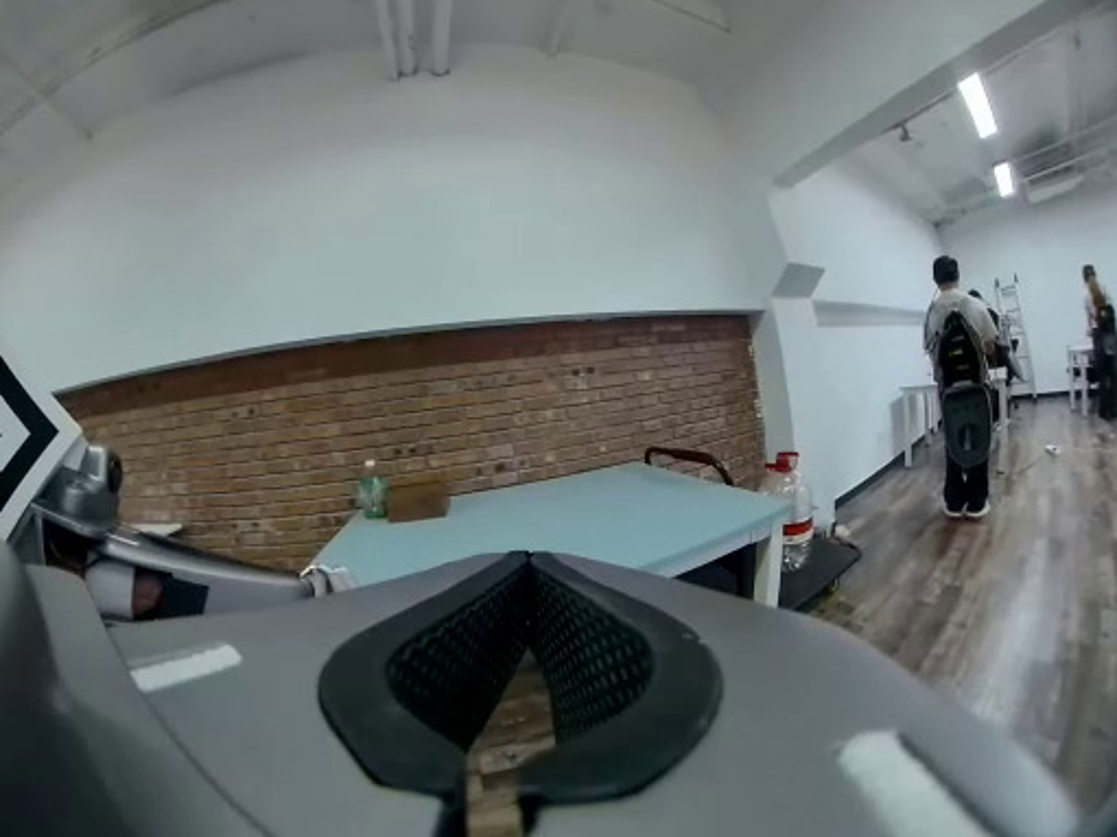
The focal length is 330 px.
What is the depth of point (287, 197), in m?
1.036
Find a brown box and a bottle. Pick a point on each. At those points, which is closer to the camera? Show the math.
Brown box: pixel (416, 494), depth ≈ 98.3 cm
Bottle: pixel (798, 529), depth ≈ 108.7 cm
Compare the depths: 98.3 < 108.7
Closer: brown box
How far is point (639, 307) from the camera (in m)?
1.333
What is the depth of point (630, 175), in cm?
138.9
